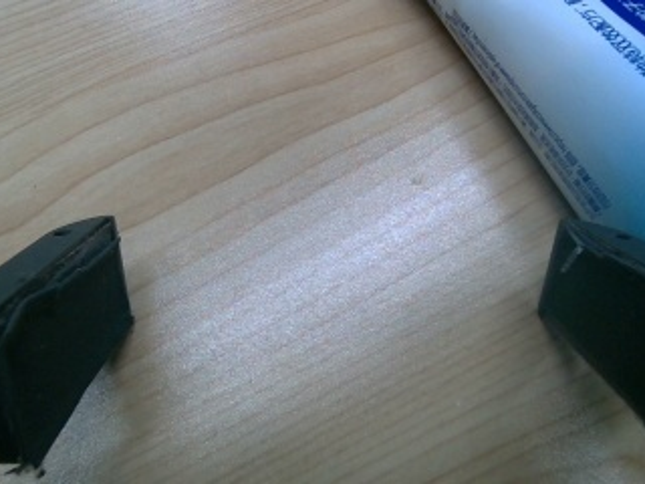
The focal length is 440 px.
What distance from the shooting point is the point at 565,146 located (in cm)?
10.0

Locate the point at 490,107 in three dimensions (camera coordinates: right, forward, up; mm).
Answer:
(47, 125, 38)

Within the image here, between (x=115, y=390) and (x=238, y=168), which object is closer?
(x=115, y=390)

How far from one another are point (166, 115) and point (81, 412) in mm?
76

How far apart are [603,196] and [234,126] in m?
0.089

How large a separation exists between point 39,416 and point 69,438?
3.1 centimetres

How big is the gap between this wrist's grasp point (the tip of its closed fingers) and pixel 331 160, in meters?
0.024

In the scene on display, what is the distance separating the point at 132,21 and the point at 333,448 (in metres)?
0.132

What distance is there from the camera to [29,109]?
0.383 ft

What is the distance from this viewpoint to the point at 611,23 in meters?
0.096

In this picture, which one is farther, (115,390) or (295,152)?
(295,152)

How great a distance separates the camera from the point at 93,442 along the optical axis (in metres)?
0.087

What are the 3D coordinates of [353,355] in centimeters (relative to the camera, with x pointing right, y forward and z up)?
(0.7, 9.7, -2.5)

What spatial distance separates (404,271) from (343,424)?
0.037m

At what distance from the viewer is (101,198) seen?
0.353 feet

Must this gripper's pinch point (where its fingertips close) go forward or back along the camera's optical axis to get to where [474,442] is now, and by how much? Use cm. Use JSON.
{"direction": "back", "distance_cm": 2.1}

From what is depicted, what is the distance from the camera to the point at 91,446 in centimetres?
8.7

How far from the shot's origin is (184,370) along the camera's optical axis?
9.3 cm

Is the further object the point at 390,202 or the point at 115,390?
the point at 390,202

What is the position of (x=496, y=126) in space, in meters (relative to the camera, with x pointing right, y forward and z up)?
(0.048, 0.122, 0.032)

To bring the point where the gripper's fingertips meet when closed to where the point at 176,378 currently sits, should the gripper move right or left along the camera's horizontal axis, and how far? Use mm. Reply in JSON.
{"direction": "left", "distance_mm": 37}

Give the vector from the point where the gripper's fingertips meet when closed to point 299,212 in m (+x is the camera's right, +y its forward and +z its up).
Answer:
(-0.012, -0.003, 0.009)

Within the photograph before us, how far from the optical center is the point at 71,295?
0.068 metres

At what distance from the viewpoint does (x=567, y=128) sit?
3.86 inches

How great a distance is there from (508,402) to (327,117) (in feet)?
0.271
